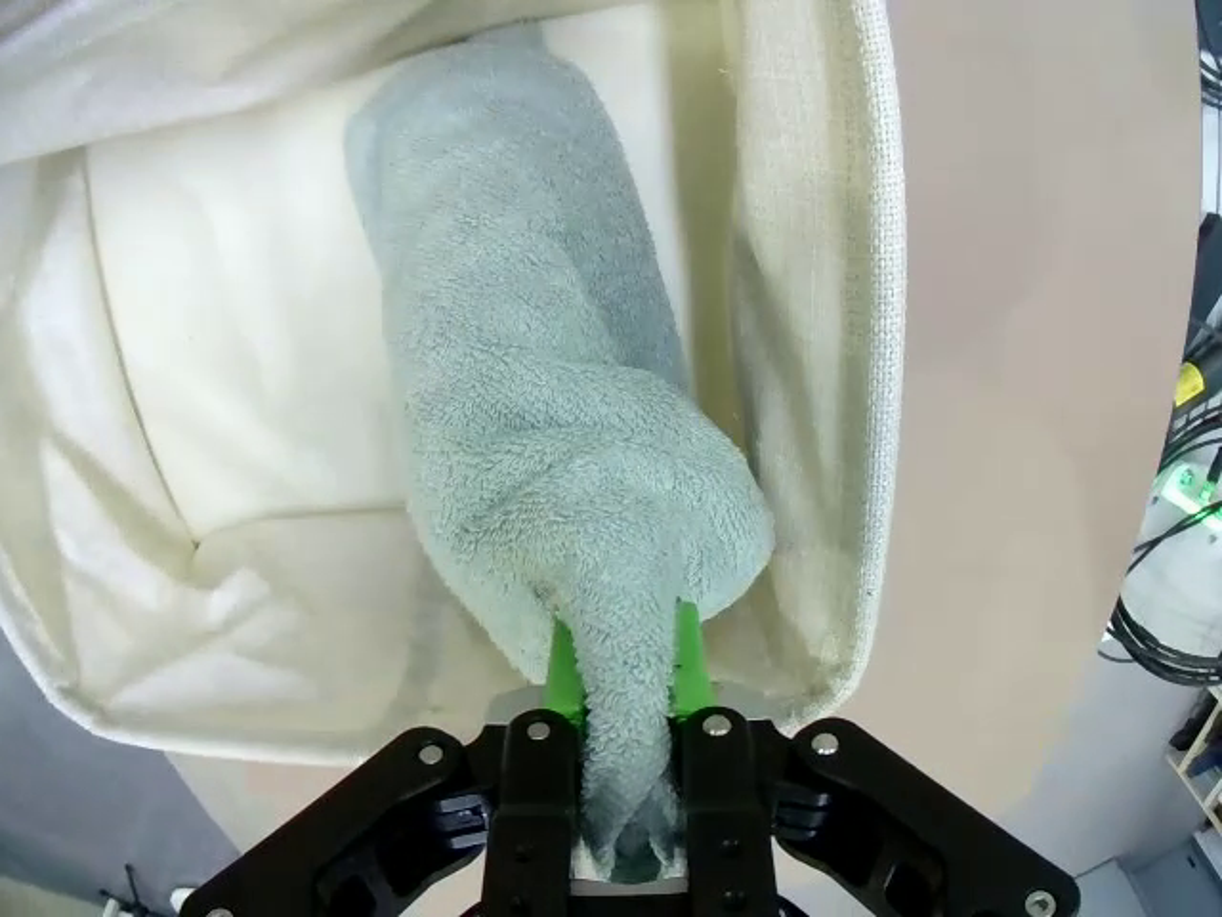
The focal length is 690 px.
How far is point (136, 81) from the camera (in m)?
0.14
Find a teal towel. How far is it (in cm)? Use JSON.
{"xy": [579, 497], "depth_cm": 14.3}
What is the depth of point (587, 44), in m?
0.21
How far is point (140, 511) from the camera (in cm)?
25.2
